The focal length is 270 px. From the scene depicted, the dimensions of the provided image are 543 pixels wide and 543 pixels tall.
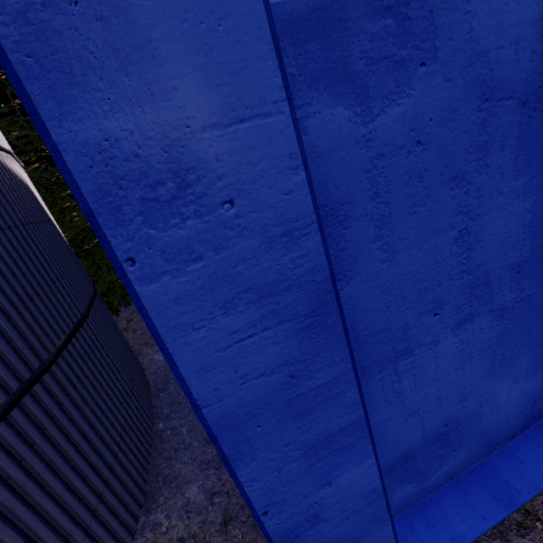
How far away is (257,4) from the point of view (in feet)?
3.42

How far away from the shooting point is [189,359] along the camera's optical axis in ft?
4.44

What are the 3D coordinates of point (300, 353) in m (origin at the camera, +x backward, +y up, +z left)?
(-1.55, -0.47, -0.17)

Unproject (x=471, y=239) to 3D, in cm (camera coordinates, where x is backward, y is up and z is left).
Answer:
(-240, 28, -177)

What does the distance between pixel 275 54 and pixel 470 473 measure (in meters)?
4.84

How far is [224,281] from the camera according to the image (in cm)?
130

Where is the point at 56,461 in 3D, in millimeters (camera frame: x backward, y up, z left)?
(-3193, -2240, 2530)

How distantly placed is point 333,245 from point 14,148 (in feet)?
46.6

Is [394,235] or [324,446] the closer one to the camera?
[324,446]

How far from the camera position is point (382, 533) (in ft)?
7.63

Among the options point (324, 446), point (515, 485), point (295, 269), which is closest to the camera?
point (295, 269)

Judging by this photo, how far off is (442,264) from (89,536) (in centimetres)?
501

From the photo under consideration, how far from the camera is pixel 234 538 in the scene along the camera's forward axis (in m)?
3.59

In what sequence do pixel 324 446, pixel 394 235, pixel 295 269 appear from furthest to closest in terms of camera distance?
pixel 394 235 > pixel 324 446 > pixel 295 269

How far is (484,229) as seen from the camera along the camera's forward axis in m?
2.41

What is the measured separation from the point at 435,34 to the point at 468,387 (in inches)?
129

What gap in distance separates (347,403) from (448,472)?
280 centimetres

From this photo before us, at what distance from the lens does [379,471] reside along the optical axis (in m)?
2.11

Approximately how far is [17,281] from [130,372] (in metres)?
3.15

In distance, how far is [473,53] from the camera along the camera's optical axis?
1.92 m

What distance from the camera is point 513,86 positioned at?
210 centimetres

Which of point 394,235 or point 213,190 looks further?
point 394,235
